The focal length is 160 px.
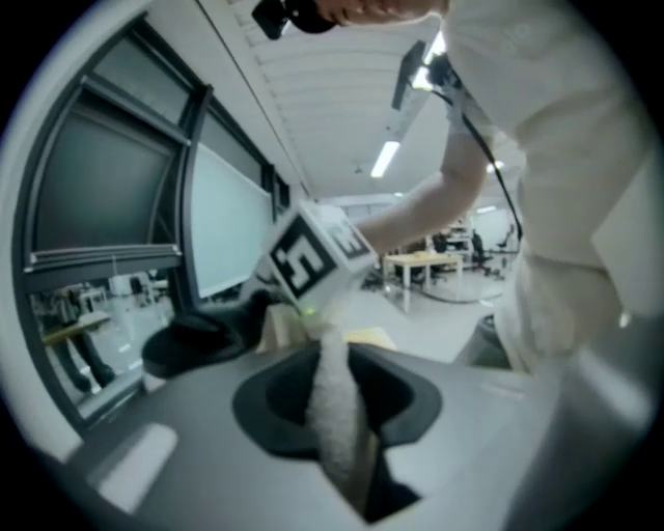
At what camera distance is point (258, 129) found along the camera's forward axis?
58.18 inches

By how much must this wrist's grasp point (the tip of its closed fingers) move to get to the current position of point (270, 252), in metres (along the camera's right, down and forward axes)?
(-0.065, -0.065, 0.023)

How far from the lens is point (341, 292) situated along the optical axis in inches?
4.33

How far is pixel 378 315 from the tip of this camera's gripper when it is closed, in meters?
2.06

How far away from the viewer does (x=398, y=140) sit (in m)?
2.01

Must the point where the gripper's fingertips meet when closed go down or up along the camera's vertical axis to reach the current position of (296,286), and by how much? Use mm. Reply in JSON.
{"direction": "up", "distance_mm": 36}

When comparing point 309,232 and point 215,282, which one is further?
point 215,282

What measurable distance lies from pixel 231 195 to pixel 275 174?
1371mm

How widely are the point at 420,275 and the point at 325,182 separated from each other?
10.132 ft

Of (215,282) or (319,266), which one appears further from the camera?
(215,282)

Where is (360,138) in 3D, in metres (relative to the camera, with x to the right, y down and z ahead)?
(0.421, -2.062, 2.102)

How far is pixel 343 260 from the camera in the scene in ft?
0.33

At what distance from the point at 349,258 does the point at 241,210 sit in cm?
191.0

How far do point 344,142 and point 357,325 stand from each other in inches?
110.00

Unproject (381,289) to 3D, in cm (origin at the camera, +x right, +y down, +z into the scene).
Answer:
(94.7, 49.4, 307.0)

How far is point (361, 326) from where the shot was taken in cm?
178.1

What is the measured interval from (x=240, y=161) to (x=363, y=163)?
7.636 ft

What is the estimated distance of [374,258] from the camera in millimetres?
139

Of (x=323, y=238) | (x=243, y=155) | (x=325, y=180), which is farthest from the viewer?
(x=325, y=180)

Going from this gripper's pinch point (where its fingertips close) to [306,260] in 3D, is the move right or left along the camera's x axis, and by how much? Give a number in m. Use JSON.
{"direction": "left", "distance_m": 0.028}

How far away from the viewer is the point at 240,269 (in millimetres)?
1525

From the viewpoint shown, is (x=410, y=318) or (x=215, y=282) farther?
(x=410, y=318)

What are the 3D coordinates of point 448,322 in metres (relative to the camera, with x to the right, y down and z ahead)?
(1.342, 0.666, 1.540)

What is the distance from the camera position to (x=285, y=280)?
0.13 metres

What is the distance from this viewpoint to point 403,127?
1.80 metres

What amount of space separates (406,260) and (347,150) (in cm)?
216.1

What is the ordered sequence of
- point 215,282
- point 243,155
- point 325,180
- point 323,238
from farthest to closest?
point 325,180
point 243,155
point 215,282
point 323,238
